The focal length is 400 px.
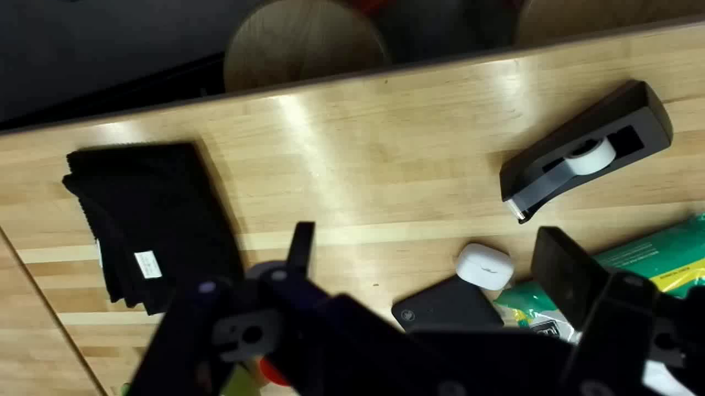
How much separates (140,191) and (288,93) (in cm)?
22.7

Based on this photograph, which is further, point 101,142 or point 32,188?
point 32,188

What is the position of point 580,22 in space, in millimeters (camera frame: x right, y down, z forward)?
(253, -198, 453)

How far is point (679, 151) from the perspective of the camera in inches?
15.90

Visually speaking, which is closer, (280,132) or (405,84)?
(405,84)

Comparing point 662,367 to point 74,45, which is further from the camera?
point 74,45

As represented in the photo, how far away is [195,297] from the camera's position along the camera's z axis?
0.335ft

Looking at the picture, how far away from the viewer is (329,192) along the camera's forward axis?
19.54 inches

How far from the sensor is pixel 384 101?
1.420 ft

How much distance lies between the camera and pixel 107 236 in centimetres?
54.7

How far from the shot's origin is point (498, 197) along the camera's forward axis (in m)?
0.461

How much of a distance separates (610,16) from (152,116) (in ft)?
1.758

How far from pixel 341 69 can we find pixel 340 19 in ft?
0.278

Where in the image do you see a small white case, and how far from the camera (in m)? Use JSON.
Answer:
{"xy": [484, 266], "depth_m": 0.470}

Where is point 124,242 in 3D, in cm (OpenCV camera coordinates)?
(-30.8, 6.0, 54.4)

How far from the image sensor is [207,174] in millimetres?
517

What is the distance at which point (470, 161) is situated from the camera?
0.447 meters

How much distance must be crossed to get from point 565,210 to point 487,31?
2.961ft
